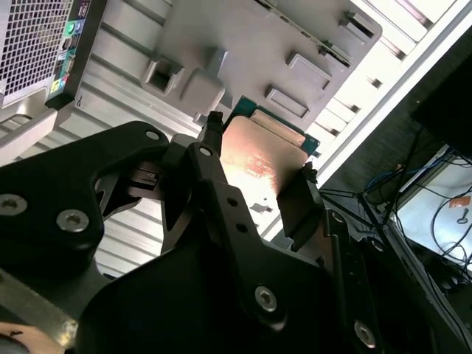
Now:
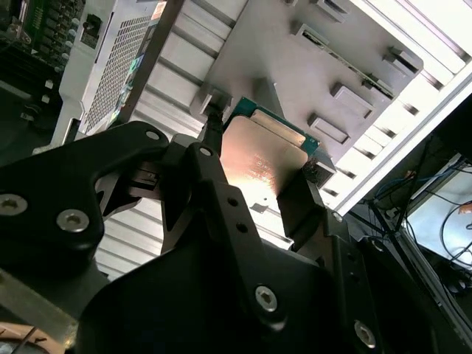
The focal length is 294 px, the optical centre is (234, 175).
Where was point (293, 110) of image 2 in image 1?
[249, 81]
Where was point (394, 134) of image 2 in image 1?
[358, 109]
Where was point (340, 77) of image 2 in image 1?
[295, 45]
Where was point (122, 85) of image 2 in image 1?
[58, 49]
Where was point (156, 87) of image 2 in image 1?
[102, 56]
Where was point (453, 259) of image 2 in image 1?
[444, 255]
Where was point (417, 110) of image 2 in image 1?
[380, 83]
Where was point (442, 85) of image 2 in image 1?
[404, 55]
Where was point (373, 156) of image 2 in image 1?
[337, 133]
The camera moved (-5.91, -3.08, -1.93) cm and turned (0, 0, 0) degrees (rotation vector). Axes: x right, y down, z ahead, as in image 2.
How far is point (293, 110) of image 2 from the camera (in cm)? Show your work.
In image 1: (249, 81)
Lens distortion: small
Corrected for the turn = (249, 81) rotated by (0, 0, 0) degrees = (249, 81)
Disparity in x = 249 - 293 = -44 px
Pixels from centre = 249 - 234 = 15 px
Depth = (focal length * move right - pixels from centre * move ahead) / disparity = (294 * (-5.91) - 15 * (-1.93)) / (-44) = (-1737.54 - (-28.95)) / (-44) = -1708.59 / (-44) = 38.8 cm
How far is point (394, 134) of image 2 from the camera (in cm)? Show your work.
In image 1: (358, 109)
Lens distortion: small
Corrected for the turn = (358, 109) rotated by (0, 0, 0) degrees = (358, 109)
Disparity in x = 358 - 394 = -36 px
Pixels from centre = 358 - 234 = 124 px
Depth = (focal length * move right - pixels from centre * move ahead) / disparity = (294 * (-5.91) - 124 * (-1.93)) / (-36) = (-1737.54 - (-239.32)) / (-36) = -1498.22 / (-36) = 41.6 cm
